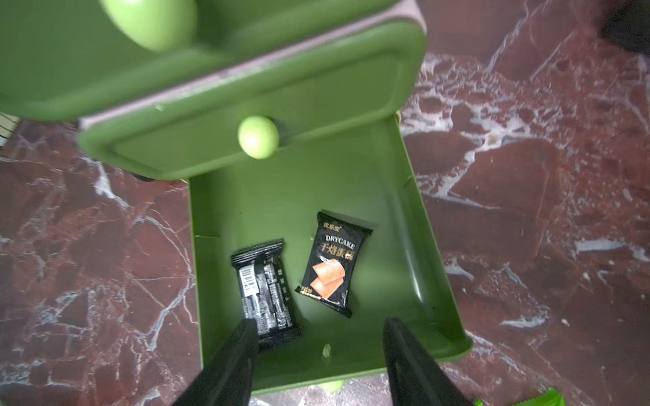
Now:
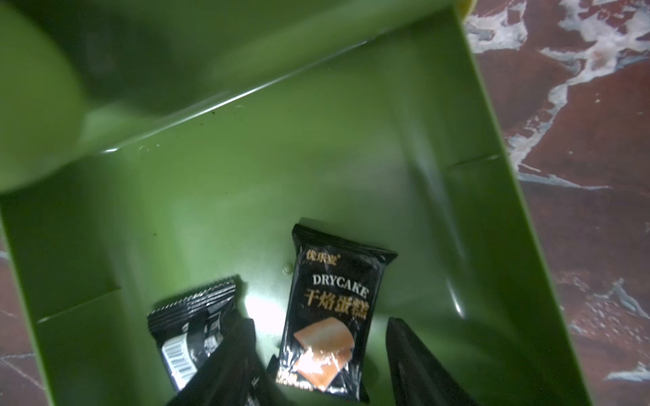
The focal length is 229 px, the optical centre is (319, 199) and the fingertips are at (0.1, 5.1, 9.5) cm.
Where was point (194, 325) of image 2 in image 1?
[257, 260]
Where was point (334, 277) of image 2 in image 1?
[337, 238]
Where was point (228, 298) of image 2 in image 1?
[277, 249]
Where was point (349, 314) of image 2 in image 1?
[343, 258]
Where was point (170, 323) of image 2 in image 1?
[244, 259]
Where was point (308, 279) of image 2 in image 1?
[323, 237]
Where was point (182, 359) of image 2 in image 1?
[250, 277]
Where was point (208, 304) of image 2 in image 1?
[266, 250]
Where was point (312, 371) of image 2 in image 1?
[321, 288]
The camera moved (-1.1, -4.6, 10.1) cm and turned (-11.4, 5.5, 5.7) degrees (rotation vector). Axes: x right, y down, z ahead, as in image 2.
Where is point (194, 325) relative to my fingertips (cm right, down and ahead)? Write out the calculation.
Match in image 1: (257, 260)
Lens distortion: small
With the camera's turn undone = (257, 260) rotated by (11.4, -5.5, -5.7) degrees = (240, 221)
Disparity in y = 221 - 325 = -104 px
Pixels from centre = 221 - 199 = 22 px
Depth = (focal length * move down - pixels from centre * move ahead) / disparity = (229 * (-4.6) - 22 * 10.1) / (-104) = (-1053.4 - 222.2) / (-104) = -1275.6 / (-104) = 12.3 cm
Right of the camera ≈ -6.8 cm
Down from the camera ≈ 6.4 cm
From the fingertips = (right, down, depth) - fingertips = (-6.8, 6.4, 12.3) - (0.1, 5.1, 9.5) = (-6.9, 1.3, 2.8) cm
Between the fingers? no
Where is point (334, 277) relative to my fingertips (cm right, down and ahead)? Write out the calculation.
Match in image 1: (337, 238)
Lens distortion: small
With the camera's turn undone = (337, 238) rotated by (11.4, -5.5, -5.7) degrees = (316, 191)
Disparity in y = 191 - 277 = -86 px
Pixels from centre = 191 - 199 = -8 px
Depth = (focal length * move down - pixels from centre * move ahead) / disparity = (229 * (-4.6) - (-8) * 10.1) / (-86) = (-1053.4 - (-80.8)) / (-86) = -972.6 / (-86) = 11.3 cm
Right of the camera ≈ 0.8 cm
Down from the camera ≈ 3.6 cm
From the fingertips = (right, down, depth) - fingertips = (0.8, 3.6, 11.3) - (0.1, 5.1, 9.5) = (0.7, -1.5, 1.8) cm
Between the fingers? no
